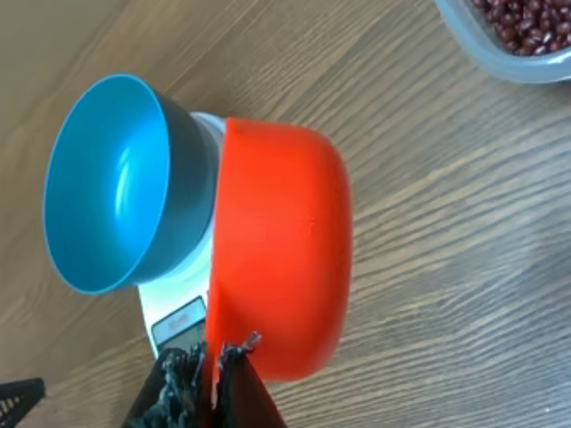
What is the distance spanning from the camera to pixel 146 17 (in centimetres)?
56.9

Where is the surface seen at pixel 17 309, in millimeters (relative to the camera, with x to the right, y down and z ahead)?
(-330, 119, 654)

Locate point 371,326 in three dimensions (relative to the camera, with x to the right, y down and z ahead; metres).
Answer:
(0.053, 0.071, 0.366)

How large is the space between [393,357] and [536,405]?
0.080 metres

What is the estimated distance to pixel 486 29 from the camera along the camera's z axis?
0.951 feet

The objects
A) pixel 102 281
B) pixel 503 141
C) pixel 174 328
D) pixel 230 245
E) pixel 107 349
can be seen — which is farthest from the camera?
pixel 107 349

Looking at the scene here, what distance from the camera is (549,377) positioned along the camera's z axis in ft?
0.992

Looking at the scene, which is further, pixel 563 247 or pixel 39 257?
pixel 39 257

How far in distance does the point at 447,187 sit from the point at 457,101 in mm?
54

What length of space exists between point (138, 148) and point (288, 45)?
15.4 centimetres

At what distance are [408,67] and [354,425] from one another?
234 mm

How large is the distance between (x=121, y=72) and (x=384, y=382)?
42.2 cm

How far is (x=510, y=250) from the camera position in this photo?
321mm

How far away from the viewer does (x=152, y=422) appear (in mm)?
67

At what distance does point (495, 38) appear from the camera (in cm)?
28.8

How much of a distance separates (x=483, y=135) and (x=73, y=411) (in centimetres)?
46.6

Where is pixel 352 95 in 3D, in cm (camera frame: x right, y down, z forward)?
(4.7, -8.5, 39.7)

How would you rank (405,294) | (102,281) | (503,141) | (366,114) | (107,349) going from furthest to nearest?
(107,349)
(102,281)
(366,114)
(405,294)
(503,141)

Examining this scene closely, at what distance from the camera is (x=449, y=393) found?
0.332m

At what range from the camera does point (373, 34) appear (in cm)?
39.2

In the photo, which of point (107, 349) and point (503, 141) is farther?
point (107, 349)

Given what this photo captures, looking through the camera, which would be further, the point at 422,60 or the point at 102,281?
the point at 102,281

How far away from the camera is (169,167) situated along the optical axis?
350 mm
